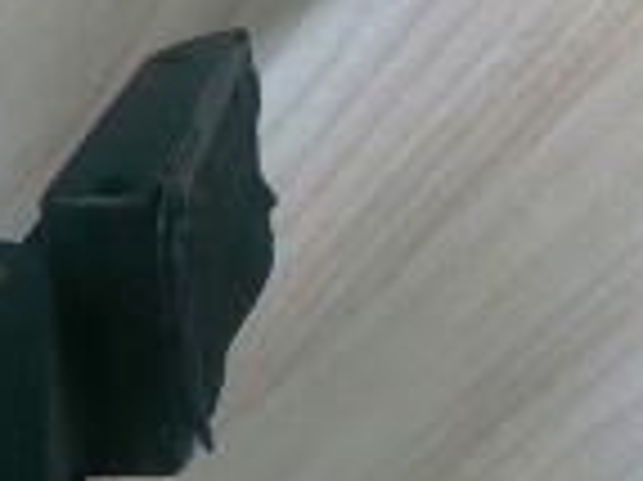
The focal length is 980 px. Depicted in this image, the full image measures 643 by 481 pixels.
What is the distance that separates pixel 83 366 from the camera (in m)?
0.08

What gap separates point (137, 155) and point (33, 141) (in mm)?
106

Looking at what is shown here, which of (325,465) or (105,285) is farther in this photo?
(325,465)

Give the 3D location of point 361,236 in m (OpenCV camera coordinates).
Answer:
(0.008, -0.001, 0.175)

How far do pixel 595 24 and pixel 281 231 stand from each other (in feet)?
0.23

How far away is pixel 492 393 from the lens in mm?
169

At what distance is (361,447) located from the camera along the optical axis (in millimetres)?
171

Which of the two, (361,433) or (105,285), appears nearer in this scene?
(105,285)

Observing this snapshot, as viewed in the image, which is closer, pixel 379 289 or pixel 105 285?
pixel 105 285

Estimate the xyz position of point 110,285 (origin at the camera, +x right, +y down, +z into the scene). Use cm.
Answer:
(-1.7, 0.3, 8.1)

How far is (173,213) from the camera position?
0.08 metres

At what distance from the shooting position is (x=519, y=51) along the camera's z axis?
0.18m

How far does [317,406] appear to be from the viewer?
0.17 m

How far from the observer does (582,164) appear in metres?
0.17

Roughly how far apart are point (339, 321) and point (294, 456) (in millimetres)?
24

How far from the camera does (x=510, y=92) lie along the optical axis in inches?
6.90

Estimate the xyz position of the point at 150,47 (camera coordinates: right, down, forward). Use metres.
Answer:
(-0.031, -0.036, 0.184)

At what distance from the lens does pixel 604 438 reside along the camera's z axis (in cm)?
16.6

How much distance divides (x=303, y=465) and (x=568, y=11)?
0.09m

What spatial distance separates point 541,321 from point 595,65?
0.05 meters

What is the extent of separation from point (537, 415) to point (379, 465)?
28 mm
